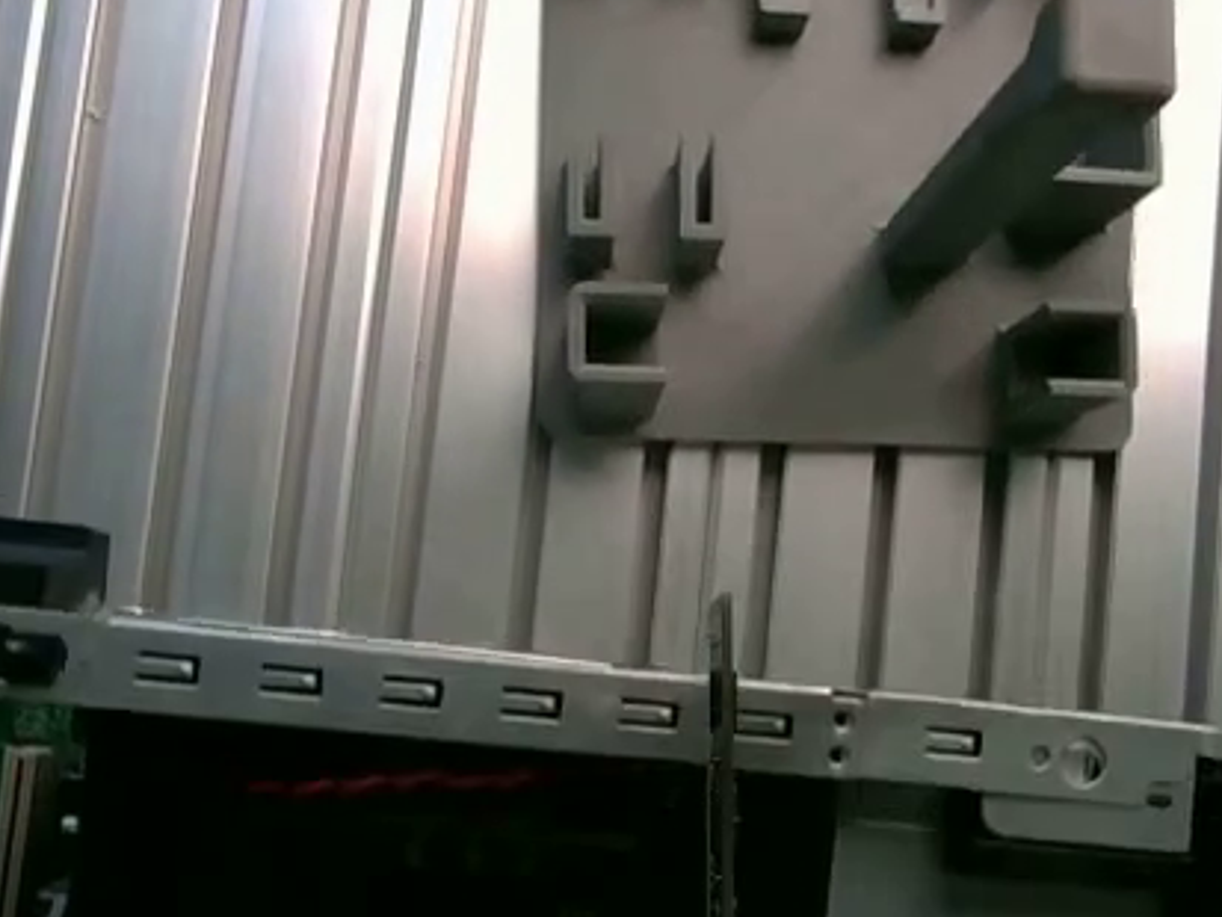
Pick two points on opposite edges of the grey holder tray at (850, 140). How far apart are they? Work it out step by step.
Real span ≈ 20.1 cm
Opposite edges: (544, 156), (1159, 168)
Span in the image = √((1159 − 544)² + (168 − 156)²) = 615 px
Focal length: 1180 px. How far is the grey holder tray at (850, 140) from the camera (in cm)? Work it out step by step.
Depth = focal length × real span / span in the image = 1180 × 20.1 / 615 = 38.6 cm
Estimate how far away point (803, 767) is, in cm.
22.5
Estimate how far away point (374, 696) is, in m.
0.216
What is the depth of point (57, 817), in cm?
35.2
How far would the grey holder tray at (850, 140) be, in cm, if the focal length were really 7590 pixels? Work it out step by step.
Depth = focal length × real span / span in the image = 7590 × 20.1 / 615 = 248.1 cm
